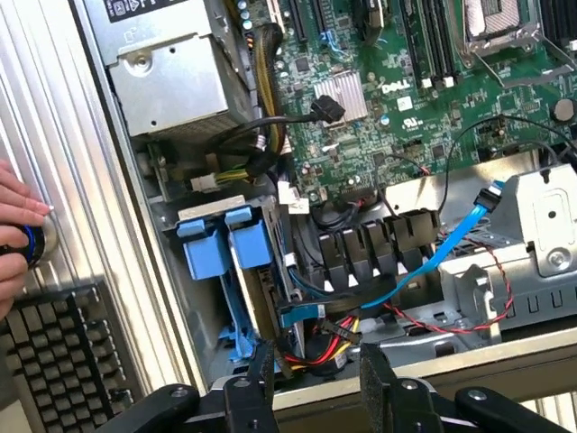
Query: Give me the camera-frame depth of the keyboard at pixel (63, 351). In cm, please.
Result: approximately 37.9 cm
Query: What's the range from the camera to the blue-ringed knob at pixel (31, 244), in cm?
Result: approximately 36.9 cm
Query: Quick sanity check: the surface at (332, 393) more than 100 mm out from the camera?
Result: yes
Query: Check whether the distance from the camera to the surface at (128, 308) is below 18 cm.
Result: no
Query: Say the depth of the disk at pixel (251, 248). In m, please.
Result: approximately 0.232 m
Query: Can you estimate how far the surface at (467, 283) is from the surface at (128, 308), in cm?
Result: approximately 35.5 cm
